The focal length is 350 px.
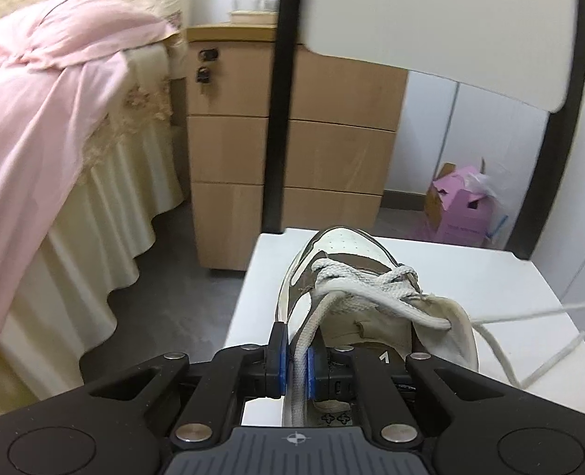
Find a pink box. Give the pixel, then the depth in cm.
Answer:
(459, 212), 76.1 cm

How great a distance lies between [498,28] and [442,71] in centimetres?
8.4

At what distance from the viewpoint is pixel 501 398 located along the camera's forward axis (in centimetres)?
6.4

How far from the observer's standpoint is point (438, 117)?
105.4 centimetres

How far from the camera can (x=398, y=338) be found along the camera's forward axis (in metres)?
0.16

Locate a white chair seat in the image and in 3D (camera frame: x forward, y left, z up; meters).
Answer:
(509,276), at (0.339, -0.246, -0.043)

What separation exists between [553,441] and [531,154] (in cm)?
79.0

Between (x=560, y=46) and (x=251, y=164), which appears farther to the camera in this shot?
(x=251, y=164)

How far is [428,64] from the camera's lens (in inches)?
11.24

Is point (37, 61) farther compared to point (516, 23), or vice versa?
point (37, 61)

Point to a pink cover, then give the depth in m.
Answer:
[21, 123], 0.305 m

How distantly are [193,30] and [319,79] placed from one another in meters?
0.24

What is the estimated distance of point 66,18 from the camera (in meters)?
0.42

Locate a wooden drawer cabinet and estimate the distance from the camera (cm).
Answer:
(327,146), 65.7 cm

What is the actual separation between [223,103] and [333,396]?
0.60 meters

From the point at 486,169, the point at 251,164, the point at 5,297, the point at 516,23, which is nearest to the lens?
the point at 516,23

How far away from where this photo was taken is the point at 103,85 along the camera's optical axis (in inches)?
18.69

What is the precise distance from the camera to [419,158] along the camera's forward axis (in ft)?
3.76

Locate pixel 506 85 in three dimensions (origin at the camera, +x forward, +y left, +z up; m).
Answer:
(0.284, -0.219, 0.158)

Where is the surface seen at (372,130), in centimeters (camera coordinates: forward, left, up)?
(63.4, -15.1, 20.5)

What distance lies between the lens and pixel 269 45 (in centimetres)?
54.0
